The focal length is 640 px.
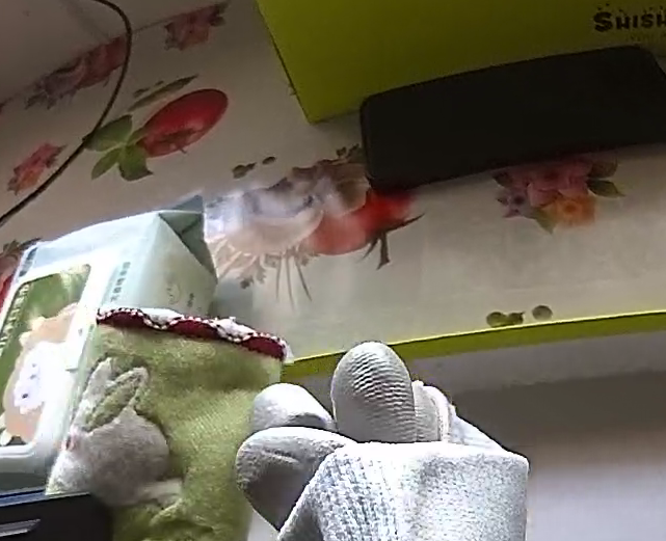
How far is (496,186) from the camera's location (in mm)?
294

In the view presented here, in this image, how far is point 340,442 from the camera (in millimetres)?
115

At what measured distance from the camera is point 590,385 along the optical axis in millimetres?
214

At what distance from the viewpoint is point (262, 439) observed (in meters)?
0.127

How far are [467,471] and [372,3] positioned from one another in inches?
10.50

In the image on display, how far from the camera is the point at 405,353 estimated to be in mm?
214

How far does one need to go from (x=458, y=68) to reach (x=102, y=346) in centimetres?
25.6

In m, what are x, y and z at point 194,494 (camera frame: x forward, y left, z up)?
(0.145, 0.034, -0.052)

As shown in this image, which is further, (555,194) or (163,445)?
(555,194)

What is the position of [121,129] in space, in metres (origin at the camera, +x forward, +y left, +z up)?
(0.450, 0.155, 0.111)

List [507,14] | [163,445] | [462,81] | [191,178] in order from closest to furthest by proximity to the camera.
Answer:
[163,445] < [507,14] < [462,81] < [191,178]

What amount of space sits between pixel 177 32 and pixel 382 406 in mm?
483

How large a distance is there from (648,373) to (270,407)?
0.145 meters

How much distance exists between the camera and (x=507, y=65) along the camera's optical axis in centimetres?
33.5

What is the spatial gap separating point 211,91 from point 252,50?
0.049 m

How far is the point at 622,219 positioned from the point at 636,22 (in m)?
0.134

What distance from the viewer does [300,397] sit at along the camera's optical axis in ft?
0.457

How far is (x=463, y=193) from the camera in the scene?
297 millimetres

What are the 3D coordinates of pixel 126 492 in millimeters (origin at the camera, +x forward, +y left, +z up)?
(146, 52, -52)

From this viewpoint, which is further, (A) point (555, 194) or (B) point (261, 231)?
(B) point (261, 231)

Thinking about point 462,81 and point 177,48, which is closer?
point 462,81

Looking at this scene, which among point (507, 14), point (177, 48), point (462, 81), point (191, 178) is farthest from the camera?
point (177, 48)

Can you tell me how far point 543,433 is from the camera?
0.209 m
